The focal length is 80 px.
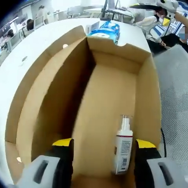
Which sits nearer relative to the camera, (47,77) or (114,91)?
(47,77)

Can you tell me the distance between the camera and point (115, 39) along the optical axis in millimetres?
230

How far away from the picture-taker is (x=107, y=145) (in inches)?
5.52

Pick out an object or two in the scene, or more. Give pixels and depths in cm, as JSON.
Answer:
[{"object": "white spray bottle", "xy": [123, 148], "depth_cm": 11.2}, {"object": "shoe box", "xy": [104, 98], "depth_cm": 18.5}]

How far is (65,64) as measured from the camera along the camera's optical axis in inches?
4.86

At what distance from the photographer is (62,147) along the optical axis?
78 millimetres

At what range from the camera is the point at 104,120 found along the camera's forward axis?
16.4cm

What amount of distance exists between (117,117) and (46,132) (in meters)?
0.14

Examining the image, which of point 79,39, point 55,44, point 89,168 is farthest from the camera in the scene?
point 55,44

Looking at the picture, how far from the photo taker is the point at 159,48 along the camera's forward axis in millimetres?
747

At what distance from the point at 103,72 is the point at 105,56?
1.84 inches

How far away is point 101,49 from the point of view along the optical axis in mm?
177

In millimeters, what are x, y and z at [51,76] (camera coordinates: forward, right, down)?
(110, -64, -27)

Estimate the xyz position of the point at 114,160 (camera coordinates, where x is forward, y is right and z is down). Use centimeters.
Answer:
(11.3, 3.4, 12.3)

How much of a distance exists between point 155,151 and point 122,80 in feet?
0.61

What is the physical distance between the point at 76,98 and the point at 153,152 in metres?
0.17

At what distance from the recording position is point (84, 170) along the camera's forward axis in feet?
0.38
